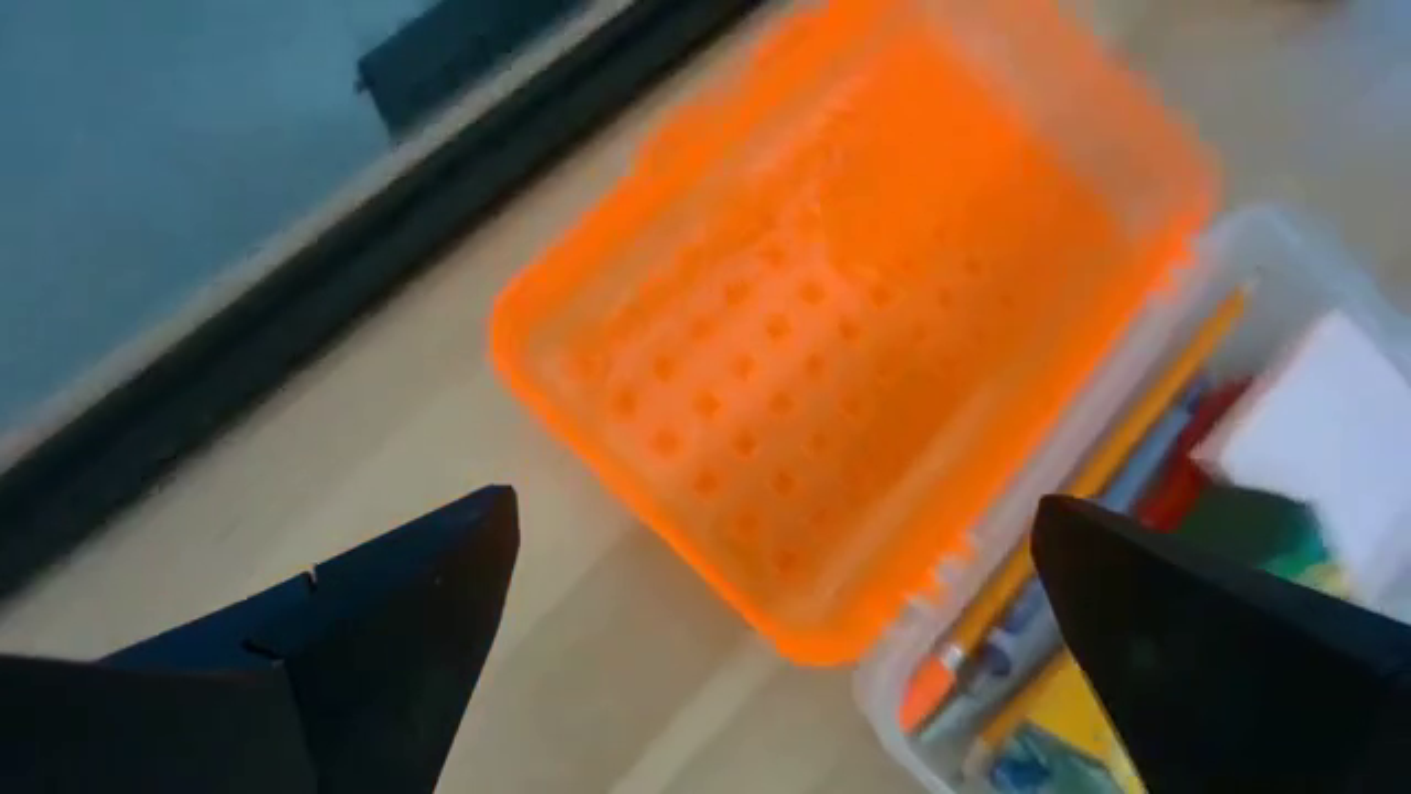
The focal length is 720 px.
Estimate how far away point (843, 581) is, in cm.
21.2
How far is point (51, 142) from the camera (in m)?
0.201
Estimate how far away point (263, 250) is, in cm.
19.7
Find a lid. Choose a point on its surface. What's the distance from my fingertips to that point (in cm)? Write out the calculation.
Where the fingertips would meet: pixel (777, 528), depth ≈ 11.0 cm
Lid: pixel (805, 338), depth ≈ 23.0 cm
Ahead = object depth - fingertip depth = 23.0 - 11.0 = 12.0 cm
Right of the fingertips ≈ 2.0 cm
Down from the fingertips ≈ -4.0 cm
Distance = √(ahead² + right² + down²) = √(12.0² + 2.0² + (-4.0)²) = 12.8 cm
